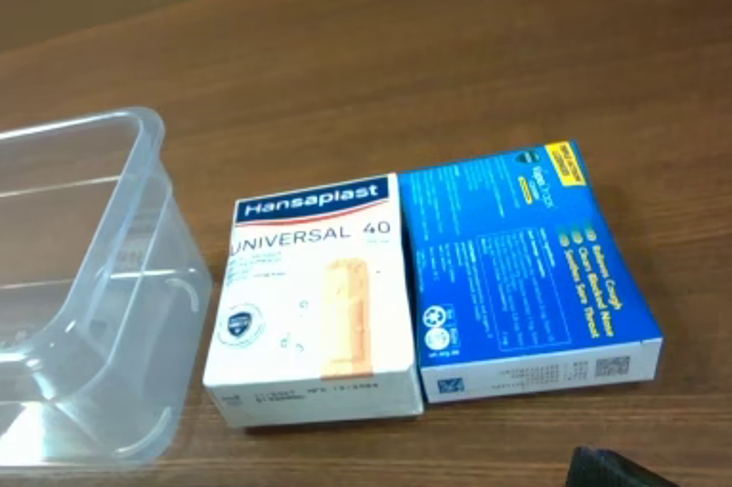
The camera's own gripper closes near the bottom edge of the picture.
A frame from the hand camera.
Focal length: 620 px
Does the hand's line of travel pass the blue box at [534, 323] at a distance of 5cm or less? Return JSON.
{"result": false}
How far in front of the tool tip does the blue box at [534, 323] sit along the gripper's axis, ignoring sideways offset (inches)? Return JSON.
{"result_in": 4.7}
